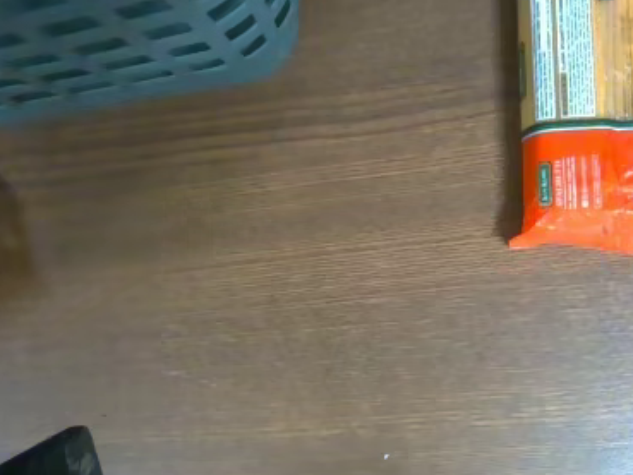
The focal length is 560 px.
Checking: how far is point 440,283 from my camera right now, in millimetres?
The depth is 327 millimetres.
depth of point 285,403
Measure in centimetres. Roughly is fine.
34 centimetres.
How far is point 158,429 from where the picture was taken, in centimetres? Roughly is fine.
Maybe 36 centimetres.
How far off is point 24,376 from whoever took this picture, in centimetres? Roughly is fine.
The camera is 38 centimetres from point 24,376.
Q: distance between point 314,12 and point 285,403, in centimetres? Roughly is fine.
They're about 25 centimetres apart.
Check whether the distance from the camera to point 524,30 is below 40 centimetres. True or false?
true
